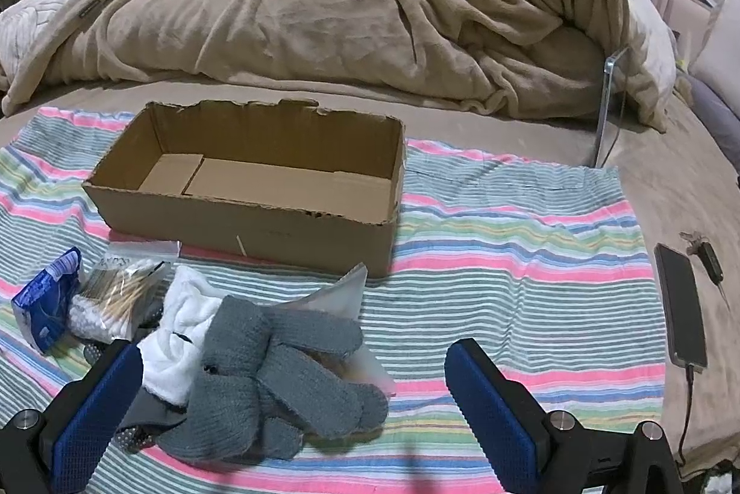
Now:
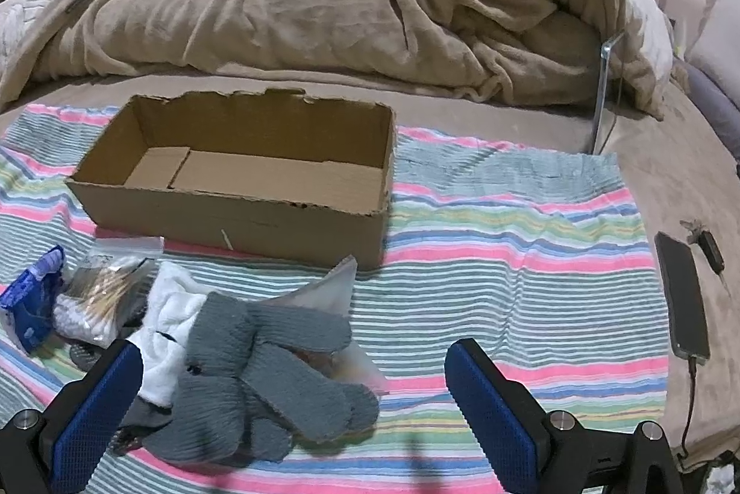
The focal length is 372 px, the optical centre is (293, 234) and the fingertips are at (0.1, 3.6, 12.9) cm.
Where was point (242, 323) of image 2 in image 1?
[258, 325]
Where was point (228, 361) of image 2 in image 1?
[244, 361]
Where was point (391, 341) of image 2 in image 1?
[399, 345]
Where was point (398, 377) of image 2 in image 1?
[405, 380]
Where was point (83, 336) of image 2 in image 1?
[99, 336]
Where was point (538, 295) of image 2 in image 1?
[539, 303]
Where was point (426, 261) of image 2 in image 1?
[433, 269]
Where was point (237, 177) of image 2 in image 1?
[250, 184]
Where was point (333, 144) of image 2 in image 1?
[344, 155]
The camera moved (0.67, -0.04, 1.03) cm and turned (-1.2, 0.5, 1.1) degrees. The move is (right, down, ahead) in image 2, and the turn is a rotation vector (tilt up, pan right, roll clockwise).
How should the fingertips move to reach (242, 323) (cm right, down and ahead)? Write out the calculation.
In image 1: (258, 325)
Lens distortion: small
Corrected for the turn = (258, 325) rotated by (1.2, -0.5, -1.1) degrees = (257, 318)
Parallax in x = 257 − 242 = 15 px
Pixels from centre = 257 − 293 = -36 px
Depth = (focal length × move right − pixels from centre × move ahead) / parallax = (372 × 0.67 − (-36) × 1.03) / 15 = (249.24 − (-37.08)) / 15 = 286.32 / 15 = 19.1 cm
Right of the camera ≈ -2.7 cm
Down from the camera ≈ 4.7 cm
Offset = (right, down, depth) − fingertips = (-2.7, 4.7, 19.1) − (0.1, 3.6, 12.9) = (-2.8, 1.1, 6.2) cm
If I closed now, would that point be between the fingertips? no
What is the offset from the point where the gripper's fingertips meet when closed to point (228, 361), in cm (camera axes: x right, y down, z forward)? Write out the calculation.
In image 1: (244, 361)
Lens distortion: too large to triangulate
Depth by eye ≈ 18.4 cm
Right of the camera ≈ -3.4 cm
Down from the camera ≈ 6.6 cm
Offset = (right, down, depth) − fingertips = (-3.4, 6.6, 18.4) − (0.1, 3.6, 12.9) = (-3.5, 3.0, 5.5) cm
If I closed now, would that point be between the fingertips? no
